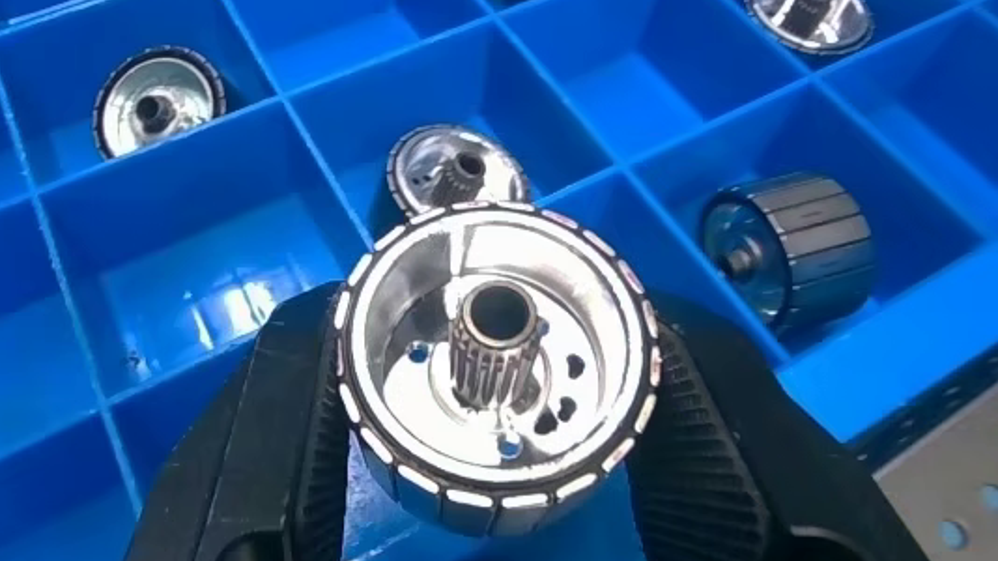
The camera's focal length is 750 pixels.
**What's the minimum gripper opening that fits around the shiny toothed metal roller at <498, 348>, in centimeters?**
About 4 cm.

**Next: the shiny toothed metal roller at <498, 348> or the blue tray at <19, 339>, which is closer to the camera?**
The shiny toothed metal roller.

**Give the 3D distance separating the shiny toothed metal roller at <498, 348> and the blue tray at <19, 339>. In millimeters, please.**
About 141 mm.

